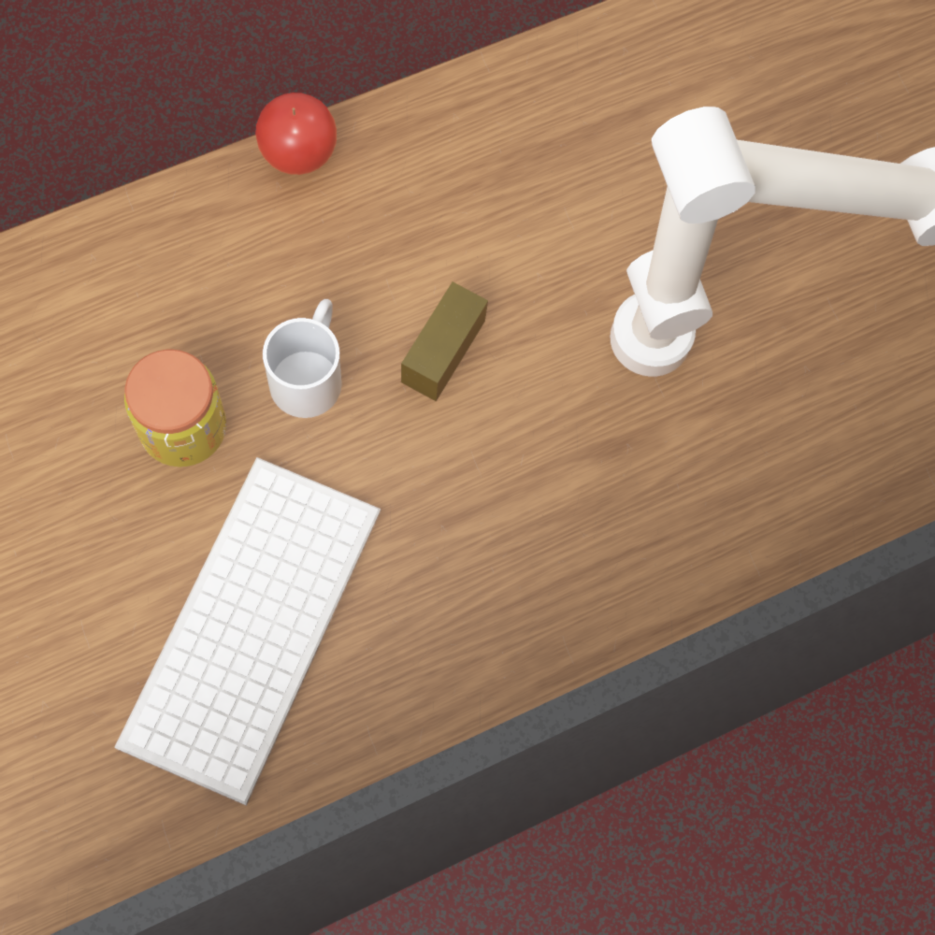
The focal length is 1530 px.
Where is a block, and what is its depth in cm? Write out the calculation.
Pixel: (443, 341)
Edge pixels: (414, 389), (473, 293)
Span in the image = √((473 - 414)² + (389 - 293)²) = 113 px
Physical span ≈ 11.0 cm
Distance from the camera = focal length × physical span / span in the image = 1530 × 11.0 / 113 = 148.9 cm
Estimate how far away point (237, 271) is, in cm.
154.7
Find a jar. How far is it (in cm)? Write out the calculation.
Pixel: (175, 408)
Edge pixels: (133, 424), (218, 390)
Span in the image = √((218 - 133)² + (424 - 390)²) = 92 px
Physical span ≈ 8.3 cm
Distance from the camera = focal length × physical span / span in the image = 1530 × 8.3 / 92 = 138.0 cm
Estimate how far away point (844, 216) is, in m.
1.600
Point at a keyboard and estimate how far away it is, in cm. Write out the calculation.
Pixel: (249, 631)
Edge pixels: (180, 776), (315, 481)
Span in the image = √((315 - 180)² + (776 - 481)²) = 324 px
Physical span ≈ 30.0 cm
Distance from the camera = focal length × physical span / span in the image = 1530 × 30.0 / 324 = 141.7 cm
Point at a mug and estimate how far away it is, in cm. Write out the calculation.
Pixel: (304, 364)
Edge pixels: (296, 318), (310, 416)
Span in the image = √((310 - 296)² + (416 - 318)²) = 99 px
Physical span ≈ 9.8 cm
Distance from the camera = focal length × physical span / span in the image = 1530 × 9.8 / 99 = 151.5 cm
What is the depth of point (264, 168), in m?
1.584
